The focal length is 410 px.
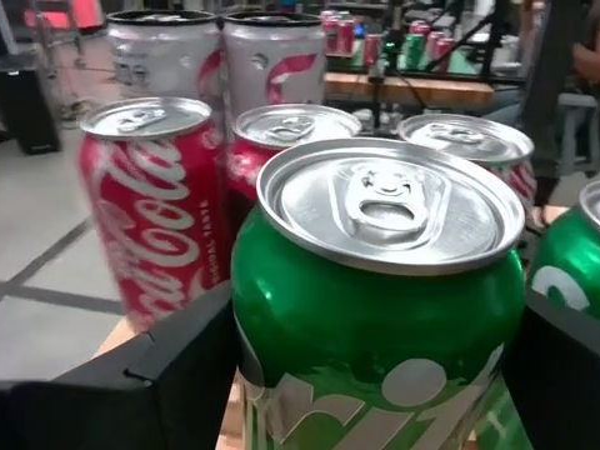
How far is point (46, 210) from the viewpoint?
7.596 feet

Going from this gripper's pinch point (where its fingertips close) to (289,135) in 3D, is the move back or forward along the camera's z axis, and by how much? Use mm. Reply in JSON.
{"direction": "forward", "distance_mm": 59}

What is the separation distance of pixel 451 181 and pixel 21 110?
344.7 centimetres

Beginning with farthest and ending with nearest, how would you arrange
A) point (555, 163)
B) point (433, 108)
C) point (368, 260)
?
point (433, 108)
point (555, 163)
point (368, 260)

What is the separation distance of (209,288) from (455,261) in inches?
6.35

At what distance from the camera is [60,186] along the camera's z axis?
2548mm

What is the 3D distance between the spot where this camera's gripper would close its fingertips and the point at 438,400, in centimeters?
3.8

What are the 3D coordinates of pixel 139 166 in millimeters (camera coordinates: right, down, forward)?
(-65, -24, 170)

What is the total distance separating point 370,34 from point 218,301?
178.6 centimetres

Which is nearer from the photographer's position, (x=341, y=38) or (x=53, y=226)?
(x=341, y=38)

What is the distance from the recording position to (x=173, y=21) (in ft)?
0.69

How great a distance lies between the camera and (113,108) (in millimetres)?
194

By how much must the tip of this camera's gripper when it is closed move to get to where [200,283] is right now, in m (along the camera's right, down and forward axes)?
(-0.067, 0.009, 0.096)

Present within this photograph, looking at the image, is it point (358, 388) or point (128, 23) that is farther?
point (128, 23)

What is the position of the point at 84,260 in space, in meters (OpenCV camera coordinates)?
(-0.990, 0.165, 1.929)

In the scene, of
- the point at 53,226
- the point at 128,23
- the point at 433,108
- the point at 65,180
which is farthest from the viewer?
the point at 65,180

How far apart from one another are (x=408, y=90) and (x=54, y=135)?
2.61 m

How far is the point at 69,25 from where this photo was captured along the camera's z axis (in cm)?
496.0

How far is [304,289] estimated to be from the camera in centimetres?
7.1

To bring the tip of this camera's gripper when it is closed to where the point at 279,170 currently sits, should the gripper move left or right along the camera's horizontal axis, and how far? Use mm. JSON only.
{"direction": "left", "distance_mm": 22}

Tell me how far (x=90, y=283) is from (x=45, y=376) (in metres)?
0.48

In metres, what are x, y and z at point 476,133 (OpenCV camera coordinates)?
(0.076, -0.040, 0.169)

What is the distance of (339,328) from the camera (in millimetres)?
69

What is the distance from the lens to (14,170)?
2.74 meters

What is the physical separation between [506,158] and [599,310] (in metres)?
0.07

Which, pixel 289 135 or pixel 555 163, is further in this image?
pixel 555 163

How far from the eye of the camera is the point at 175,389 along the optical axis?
69mm
